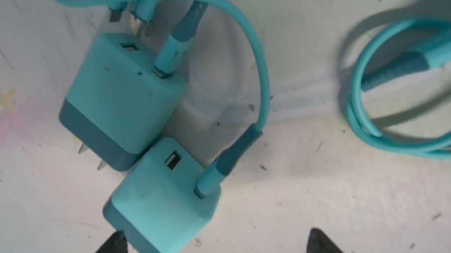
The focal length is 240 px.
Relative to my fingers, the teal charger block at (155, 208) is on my left.
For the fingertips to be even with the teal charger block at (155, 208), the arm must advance 0.017 metres.
